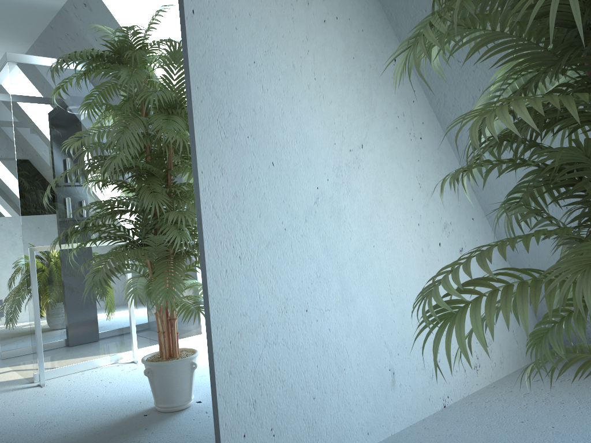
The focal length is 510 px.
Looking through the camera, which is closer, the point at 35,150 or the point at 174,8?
the point at 35,150

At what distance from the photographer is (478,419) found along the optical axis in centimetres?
212

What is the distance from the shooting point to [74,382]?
129 centimetres

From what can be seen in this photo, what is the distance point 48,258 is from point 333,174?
102 cm

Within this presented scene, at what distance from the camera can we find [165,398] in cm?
145

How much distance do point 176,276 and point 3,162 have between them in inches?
21.1

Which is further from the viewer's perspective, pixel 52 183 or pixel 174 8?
pixel 174 8

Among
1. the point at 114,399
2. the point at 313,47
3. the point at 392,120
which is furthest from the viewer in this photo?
the point at 392,120

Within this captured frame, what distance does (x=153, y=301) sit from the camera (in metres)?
1.44

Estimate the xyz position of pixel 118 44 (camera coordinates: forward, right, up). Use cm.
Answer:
(142, -49, 49)

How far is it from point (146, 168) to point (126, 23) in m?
0.41

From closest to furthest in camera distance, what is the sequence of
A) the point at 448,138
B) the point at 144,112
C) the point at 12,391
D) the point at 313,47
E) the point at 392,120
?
the point at 12,391 → the point at 144,112 → the point at 313,47 → the point at 392,120 → the point at 448,138

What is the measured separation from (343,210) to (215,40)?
0.75m

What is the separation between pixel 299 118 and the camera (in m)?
1.81

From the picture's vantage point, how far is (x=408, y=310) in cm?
215

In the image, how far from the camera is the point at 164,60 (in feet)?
4.93

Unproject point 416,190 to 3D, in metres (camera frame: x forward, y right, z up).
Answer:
(2.23, 0.53, 0.13)

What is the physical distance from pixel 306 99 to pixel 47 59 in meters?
0.86

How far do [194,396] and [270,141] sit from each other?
843mm

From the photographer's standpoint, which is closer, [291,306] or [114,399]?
[114,399]

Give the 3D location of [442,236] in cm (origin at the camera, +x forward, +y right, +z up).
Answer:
(234, 67, -7)

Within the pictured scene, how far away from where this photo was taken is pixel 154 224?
146 centimetres

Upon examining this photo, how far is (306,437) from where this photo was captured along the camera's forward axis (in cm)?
175
